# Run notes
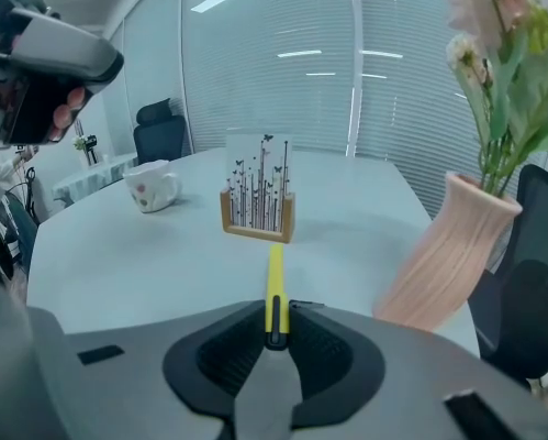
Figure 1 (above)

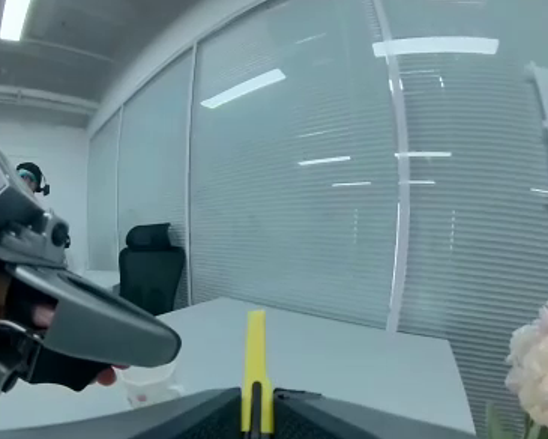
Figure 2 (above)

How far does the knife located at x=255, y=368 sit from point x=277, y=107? 113.4 centimetres.
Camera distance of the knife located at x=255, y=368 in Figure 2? 10.7 centimetres.
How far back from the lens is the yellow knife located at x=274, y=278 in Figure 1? 13.3 centimetres.
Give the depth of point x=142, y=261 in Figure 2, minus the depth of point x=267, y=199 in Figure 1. 111.6 centimetres.
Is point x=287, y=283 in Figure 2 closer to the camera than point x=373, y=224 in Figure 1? Nope.
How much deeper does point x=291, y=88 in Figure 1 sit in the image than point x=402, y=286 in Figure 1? 58.6 centimetres.
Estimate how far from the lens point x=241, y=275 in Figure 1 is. 17.8 centimetres.
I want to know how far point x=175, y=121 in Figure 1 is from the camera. 103.0 centimetres.
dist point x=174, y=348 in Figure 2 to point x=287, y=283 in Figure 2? 87.7 centimetres.
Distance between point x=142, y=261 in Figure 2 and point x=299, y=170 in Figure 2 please 113.6 centimetres.
